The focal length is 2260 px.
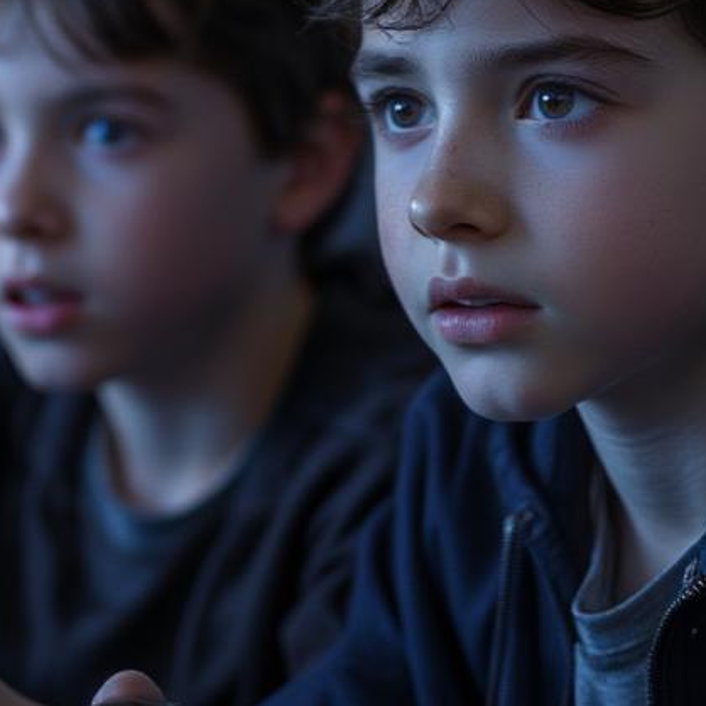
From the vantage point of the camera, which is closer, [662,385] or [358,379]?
[662,385]

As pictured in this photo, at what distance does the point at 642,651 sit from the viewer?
0.94 meters

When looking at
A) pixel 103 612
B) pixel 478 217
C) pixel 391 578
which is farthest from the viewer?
pixel 103 612

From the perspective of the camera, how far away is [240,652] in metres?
1.19

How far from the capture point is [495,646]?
3.25 feet

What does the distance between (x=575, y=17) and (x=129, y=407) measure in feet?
1.83

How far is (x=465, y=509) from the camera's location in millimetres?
1028

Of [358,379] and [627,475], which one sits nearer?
[627,475]

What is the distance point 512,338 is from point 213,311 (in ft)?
1.46

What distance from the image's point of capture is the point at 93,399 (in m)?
1.39

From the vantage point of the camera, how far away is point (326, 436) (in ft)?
4.11

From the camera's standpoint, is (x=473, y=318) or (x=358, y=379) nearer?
(x=473, y=318)

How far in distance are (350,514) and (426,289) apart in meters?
0.34

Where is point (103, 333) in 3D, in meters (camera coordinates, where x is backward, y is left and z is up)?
(-1.23, 0.14, 0.01)

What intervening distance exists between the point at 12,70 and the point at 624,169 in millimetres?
484

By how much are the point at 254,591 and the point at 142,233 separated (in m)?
0.20

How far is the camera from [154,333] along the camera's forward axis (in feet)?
4.08

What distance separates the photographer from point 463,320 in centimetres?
86

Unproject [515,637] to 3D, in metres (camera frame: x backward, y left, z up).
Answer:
(-0.98, -0.07, -0.12)

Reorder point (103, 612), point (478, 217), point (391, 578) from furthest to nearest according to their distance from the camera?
point (103, 612) > point (391, 578) > point (478, 217)

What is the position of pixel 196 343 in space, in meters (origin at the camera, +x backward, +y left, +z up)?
(-1.29, 0.09, 0.01)

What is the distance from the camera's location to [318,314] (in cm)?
135

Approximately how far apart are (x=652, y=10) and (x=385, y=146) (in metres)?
0.13
